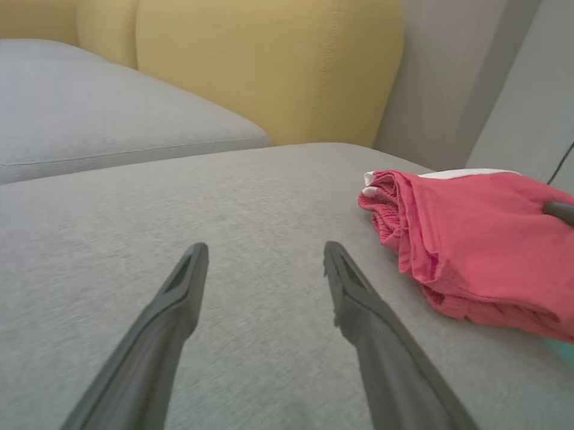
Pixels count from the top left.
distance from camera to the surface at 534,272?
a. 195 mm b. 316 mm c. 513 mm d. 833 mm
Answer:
a
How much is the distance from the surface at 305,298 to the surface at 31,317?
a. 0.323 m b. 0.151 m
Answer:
b
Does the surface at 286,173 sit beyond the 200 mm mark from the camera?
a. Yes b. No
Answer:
a
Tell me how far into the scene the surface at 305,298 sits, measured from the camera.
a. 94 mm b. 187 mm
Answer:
b
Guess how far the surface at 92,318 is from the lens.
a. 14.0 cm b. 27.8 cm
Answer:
a
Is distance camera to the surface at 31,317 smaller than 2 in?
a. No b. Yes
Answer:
a
